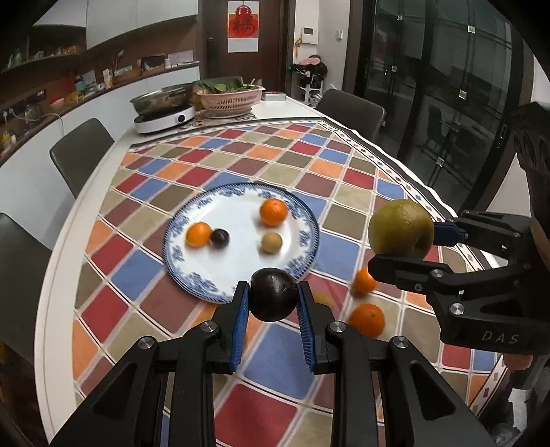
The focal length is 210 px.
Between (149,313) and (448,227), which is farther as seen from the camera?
(149,313)

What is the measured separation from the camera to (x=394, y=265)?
0.110m

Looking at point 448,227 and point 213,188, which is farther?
point 213,188

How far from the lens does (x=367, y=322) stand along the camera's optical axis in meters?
0.180

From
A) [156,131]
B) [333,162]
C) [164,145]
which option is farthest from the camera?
[156,131]

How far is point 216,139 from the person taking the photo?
0.531m

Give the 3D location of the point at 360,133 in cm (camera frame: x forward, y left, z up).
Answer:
(65.7, -31.8, 36.1)

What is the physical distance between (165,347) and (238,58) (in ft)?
8.045

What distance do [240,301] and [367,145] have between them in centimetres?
62.4

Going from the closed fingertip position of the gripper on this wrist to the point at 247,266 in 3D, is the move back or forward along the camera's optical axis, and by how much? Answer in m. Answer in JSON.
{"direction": "forward", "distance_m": 0.124}

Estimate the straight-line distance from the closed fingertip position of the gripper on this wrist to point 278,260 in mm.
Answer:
131

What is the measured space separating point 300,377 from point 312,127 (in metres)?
0.669

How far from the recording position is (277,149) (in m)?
0.486

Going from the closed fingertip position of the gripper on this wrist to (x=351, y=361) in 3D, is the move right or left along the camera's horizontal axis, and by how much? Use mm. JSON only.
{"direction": "right", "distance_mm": 26}

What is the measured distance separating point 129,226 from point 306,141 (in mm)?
468

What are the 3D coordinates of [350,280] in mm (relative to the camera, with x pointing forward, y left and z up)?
(247, -97, -58)

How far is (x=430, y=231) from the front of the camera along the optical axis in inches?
4.31

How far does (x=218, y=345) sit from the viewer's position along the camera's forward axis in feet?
0.229

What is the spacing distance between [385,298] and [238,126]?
62.1 cm

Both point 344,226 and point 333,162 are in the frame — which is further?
point 333,162

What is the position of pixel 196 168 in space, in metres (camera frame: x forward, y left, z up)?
(0.420, 0.166, 0.141)

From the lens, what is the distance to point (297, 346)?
7.57 inches

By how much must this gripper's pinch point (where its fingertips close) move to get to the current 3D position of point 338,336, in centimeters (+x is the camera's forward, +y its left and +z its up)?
(-6.0, -2.5, -0.4)

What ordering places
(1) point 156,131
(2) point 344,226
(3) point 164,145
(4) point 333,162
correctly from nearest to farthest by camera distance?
(2) point 344,226 → (4) point 333,162 → (3) point 164,145 → (1) point 156,131

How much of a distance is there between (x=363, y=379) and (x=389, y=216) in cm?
10.0

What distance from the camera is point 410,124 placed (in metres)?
1.097

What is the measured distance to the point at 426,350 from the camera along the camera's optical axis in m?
0.174
